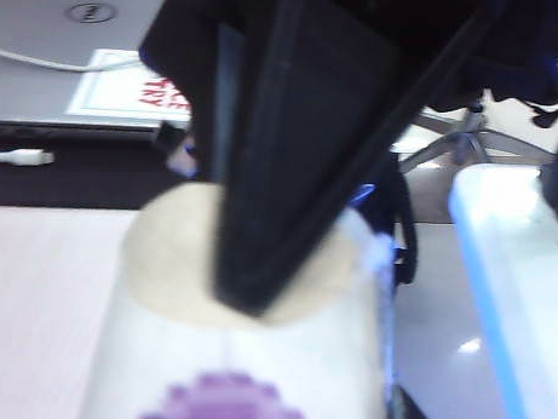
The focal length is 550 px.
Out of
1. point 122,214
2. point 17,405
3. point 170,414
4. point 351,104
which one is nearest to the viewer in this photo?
point 170,414

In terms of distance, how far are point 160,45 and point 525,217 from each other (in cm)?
29.2

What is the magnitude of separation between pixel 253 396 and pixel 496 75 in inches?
36.78

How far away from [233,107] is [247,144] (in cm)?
1.2

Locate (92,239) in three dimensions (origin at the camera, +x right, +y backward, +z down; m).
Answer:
(-0.105, -0.319, 0.016)

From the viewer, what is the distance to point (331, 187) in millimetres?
91

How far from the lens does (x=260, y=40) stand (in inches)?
3.60

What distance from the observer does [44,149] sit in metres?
0.365

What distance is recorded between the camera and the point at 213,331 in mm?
82

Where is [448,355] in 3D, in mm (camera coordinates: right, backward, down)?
(262, -850, 226)

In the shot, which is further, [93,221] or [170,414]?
[93,221]

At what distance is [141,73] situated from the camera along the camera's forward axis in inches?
15.80

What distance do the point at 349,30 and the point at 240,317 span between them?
0.062 metres

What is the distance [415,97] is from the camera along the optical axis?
99 mm

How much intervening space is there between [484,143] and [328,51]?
1168 mm

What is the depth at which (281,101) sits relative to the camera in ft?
0.302

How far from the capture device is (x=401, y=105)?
0.328ft

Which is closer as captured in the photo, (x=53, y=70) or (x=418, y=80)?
(x=418, y=80)

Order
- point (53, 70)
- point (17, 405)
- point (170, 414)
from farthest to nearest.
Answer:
1. point (53, 70)
2. point (17, 405)
3. point (170, 414)

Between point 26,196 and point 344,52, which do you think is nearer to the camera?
point 344,52

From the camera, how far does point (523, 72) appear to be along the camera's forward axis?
87.2 cm

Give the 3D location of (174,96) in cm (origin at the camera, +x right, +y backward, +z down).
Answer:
(-7.2, -38.3, -7.9)

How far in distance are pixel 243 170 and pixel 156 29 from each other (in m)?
0.064
